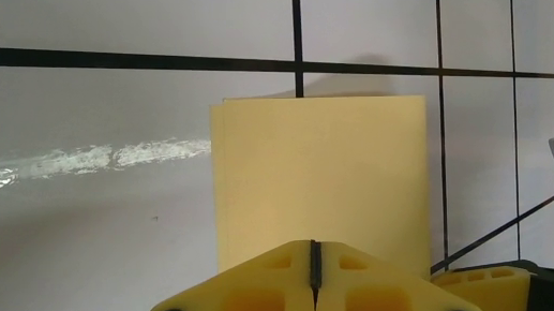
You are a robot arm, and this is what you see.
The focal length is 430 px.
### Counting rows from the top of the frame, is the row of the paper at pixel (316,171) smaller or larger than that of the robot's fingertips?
smaller

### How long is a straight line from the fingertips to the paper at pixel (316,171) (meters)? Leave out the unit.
0.064

